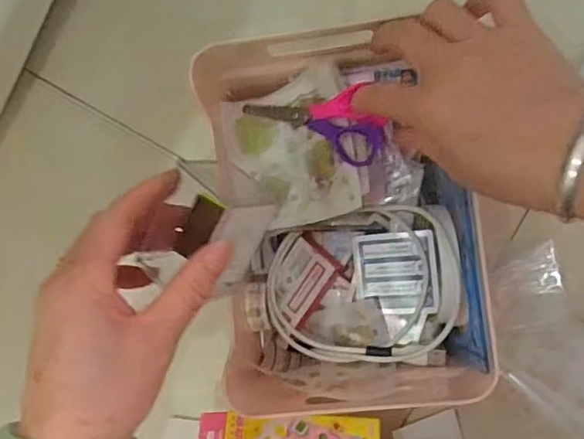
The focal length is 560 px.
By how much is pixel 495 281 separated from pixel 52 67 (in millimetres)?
399

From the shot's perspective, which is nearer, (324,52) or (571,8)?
(324,52)

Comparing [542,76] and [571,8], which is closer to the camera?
[542,76]

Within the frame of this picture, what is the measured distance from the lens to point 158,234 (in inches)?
13.07

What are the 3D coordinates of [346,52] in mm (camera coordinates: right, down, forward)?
(36, -110, 368)

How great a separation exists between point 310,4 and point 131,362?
1.081ft

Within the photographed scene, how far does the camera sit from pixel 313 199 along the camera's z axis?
39.4 cm

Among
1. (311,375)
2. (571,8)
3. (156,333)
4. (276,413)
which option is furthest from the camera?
(571,8)

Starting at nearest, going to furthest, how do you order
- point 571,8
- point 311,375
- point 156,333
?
1. point 156,333
2. point 311,375
3. point 571,8

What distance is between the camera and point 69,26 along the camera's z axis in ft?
1.546

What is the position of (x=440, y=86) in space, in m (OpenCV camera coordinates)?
(0.074, -0.066, 0.278)

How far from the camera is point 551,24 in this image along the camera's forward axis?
439 mm

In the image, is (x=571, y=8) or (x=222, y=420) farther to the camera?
(x=571, y=8)

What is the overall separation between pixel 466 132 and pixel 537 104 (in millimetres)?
33

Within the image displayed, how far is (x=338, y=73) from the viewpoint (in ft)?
1.228

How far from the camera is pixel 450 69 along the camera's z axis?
279 mm

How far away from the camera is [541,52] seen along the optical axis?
27.8 cm

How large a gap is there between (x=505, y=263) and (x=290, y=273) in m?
0.164

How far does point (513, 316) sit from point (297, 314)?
159 millimetres

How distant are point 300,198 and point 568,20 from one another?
254mm

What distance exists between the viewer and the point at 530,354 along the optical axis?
401 mm

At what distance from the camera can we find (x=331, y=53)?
37.3cm

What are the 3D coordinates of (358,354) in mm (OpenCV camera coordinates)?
(48, 96, 398)
